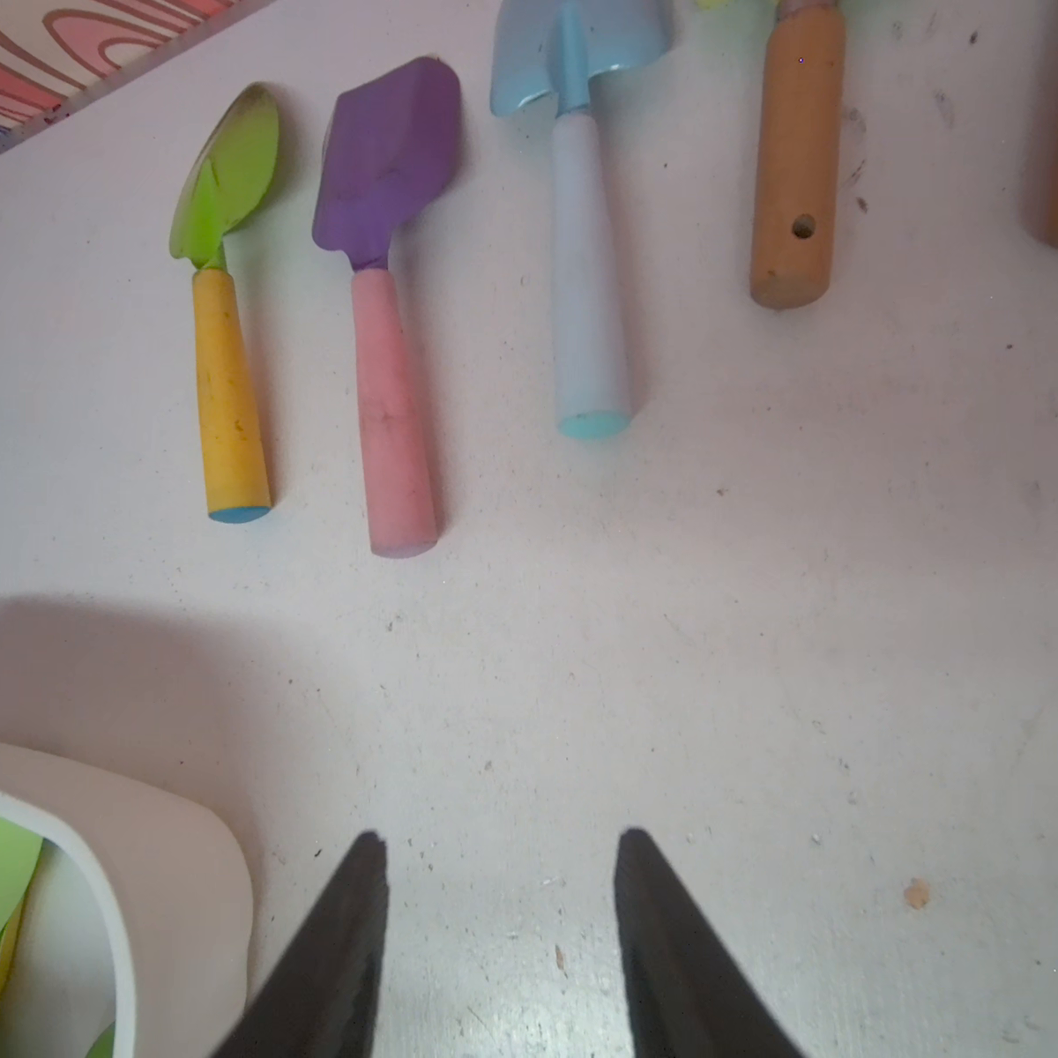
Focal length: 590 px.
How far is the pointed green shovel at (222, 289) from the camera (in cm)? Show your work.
Real size ≈ 19.0 cm
Opposite edges: (217, 520), (226, 112)
Apparent size = √((226 − 217)² + (520 − 112)²) = 408 px
Distance = focal length × real size ÷ apparent size = 590 × 19.0 ÷ 408 = 27.5 cm
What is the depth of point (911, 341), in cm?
18.3
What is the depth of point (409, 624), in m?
0.24
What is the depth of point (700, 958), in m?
0.07
